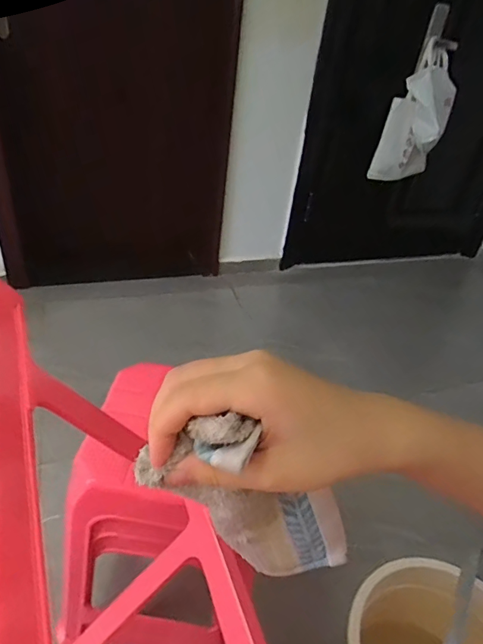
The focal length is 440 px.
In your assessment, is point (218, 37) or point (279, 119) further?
point (279, 119)

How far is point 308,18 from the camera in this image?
1453 millimetres

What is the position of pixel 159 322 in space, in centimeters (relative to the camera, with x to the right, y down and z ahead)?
(-33.1, 0.1, 179.0)

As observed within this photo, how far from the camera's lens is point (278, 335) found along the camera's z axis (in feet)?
7.207

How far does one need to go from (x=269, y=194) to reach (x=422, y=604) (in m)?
1.544

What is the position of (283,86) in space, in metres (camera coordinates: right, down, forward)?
(0.155, -0.869, 1.636)

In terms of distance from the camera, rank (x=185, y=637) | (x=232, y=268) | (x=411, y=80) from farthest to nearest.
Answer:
1. (x=232, y=268)
2. (x=411, y=80)
3. (x=185, y=637)

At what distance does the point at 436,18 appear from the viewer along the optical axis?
4.755 feet

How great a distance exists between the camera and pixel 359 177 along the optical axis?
1888 millimetres

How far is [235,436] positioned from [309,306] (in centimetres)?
188.2

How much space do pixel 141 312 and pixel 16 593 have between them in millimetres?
1617

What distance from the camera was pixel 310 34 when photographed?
1479 millimetres

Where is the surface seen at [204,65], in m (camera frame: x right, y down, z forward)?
(-0.132, -0.911, 1.575)

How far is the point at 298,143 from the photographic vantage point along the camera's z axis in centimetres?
170.5

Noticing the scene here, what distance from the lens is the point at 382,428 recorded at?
0.229 meters

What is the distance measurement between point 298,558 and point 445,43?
172.0cm

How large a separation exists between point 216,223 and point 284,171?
0.352 m

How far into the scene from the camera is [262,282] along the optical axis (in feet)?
6.856

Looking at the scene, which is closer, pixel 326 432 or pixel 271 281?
pixel 326 432

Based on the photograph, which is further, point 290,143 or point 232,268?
point 232,268

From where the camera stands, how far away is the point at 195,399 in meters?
0.206

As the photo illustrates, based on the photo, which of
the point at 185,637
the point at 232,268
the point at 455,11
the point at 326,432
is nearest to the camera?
the point at 326,432

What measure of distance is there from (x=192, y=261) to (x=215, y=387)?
191.5 centimetres
